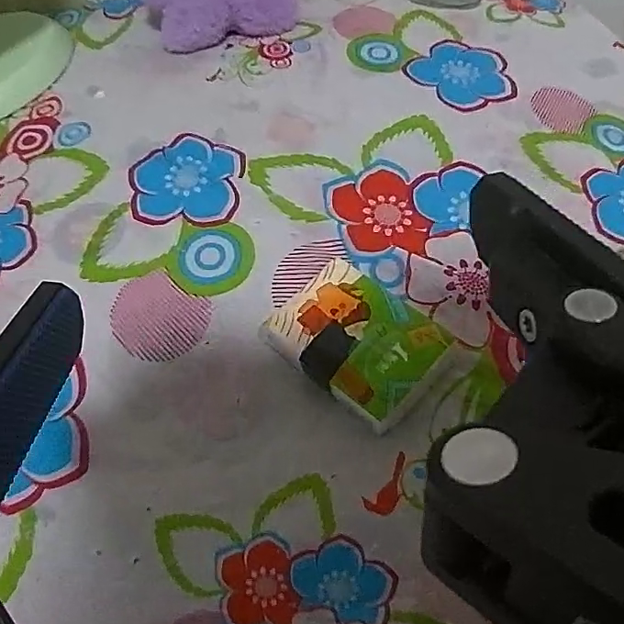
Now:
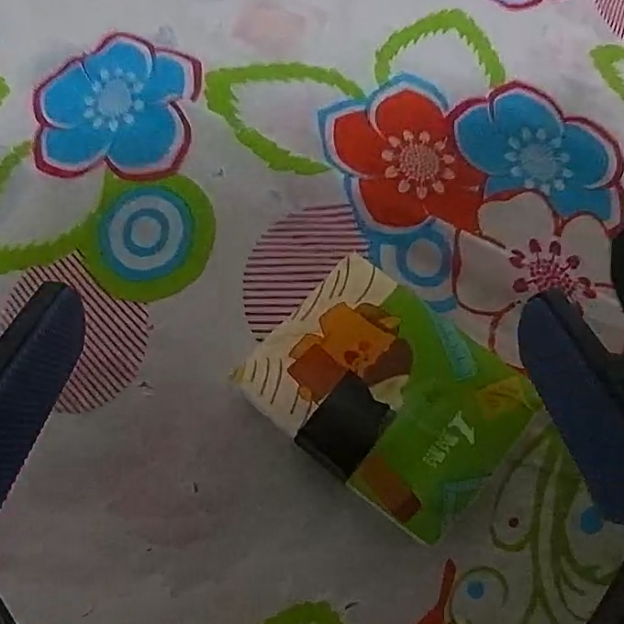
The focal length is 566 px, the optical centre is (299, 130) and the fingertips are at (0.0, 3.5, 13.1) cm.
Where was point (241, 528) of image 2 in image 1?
[265, 425]
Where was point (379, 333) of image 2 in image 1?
[351, 299]
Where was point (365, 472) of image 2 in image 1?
[340, 375]
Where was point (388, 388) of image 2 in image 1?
[355, 328]
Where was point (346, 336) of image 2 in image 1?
[331, 300]
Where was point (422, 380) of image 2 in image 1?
[375, 324]
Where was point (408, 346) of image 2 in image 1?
[368, 305]
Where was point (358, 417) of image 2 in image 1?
[337, 345]
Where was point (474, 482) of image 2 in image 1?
[408, 383]
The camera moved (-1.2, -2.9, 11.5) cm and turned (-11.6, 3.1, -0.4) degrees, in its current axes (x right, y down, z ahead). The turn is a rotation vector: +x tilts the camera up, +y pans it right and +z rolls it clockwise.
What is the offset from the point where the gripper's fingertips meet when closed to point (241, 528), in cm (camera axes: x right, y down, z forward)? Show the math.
In image 1: (265, 425)
Lens distortion: too large to triangulate
Estimated depth ≈ 13.0 cm
Right of the camera ≈ -1.6 cm
Down from the camera ≈ 11.2 cm
Offset = (right, down, depth) - fingertips = (-1.6, 11.2, 13.0) - (0.0, 3.5, 13.1) = (-1.6, 7.7, -0.1) cm
Between the fingers? no
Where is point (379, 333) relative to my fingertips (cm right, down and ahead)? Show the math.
In image 1: (351, 299)
Lens distortion: small
Corrected for the turn = (351, 299) rotated by (11.6, -3.1, 0.4) degrees = (318, 180)
Disparity in y = 180 - 333 = -153 px
Pixels from centre = 180 - 130 = 50 px
Depth = (focal length · move down - pixels from centre · move ahead) / disparity = (566 · (-2.9) - 50 · 11.5) / (-153) = (-1641.4 - 575) / (-153) = -2216.4 / (-153) = 14.5 cm
Right of the camera ≈ 2.2 cm
Down from the camera ≈ 5.5 cm
Offset = (right, down, depth) - fingertips = (2.2, 5.5, 14.5) - (0.0, 3.5, 13.1) = (2.2, 2.0, 1.4) cm
Between the fingers? no
